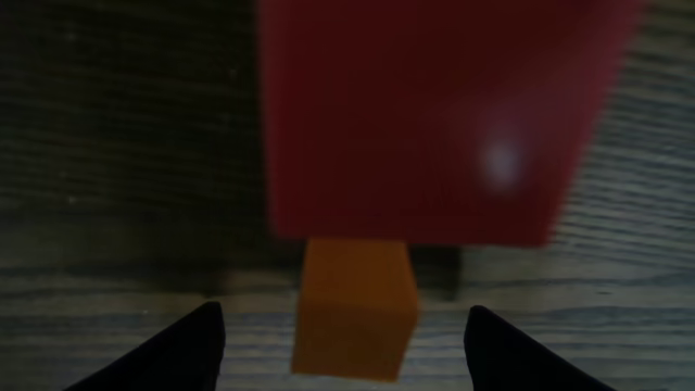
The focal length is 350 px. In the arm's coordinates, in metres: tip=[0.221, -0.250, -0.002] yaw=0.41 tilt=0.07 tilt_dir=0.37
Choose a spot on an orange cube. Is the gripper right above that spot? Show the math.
Orange cube: pixel (356, 306)
Spot straight below the gripper: (340, 326)
Offset right in the picture ≈ 0.004 m
Offset up in the picture ≈ 0.021 m
Picture right, in the arm's axes = (cos(yaw), sin(yaw)) = (cos(0.41), sin(0.41)) = (0.917, 0.399)
Picture up, in the arm's axes = (-sin(yaw), cos(yaw)) = (-0.399, 0.917)
Move = offset right × picture right + offset up × picture up = 0.004 × (0.917, 0.399) + 0.021 × (-0.399, 0.917) = (-0.005, 0.021) m
New position = tip + move = (0.221, -0.250) + (-0.005, 0.021) = (0.216, -0.229) m
Length of the move = √((-0.005)² + 0.021²) = 0.022 m
Lined up (within 0.02 m)? 0.022 ≥ 0.02, so no
